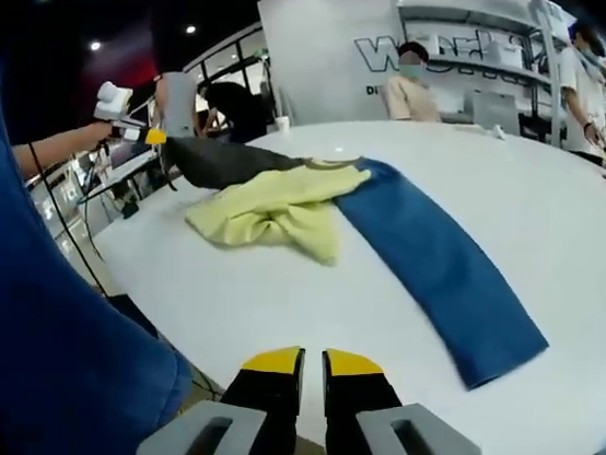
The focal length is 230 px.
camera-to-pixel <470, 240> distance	8.2 inches
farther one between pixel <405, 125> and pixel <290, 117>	pixel <290, 117>
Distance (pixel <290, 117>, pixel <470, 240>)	114.9 inches
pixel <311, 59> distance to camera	91.4 inches
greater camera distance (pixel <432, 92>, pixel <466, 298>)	pixel <432, 92>
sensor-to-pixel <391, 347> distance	5.6 inches
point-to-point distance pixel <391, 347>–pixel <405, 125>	39.5 inches
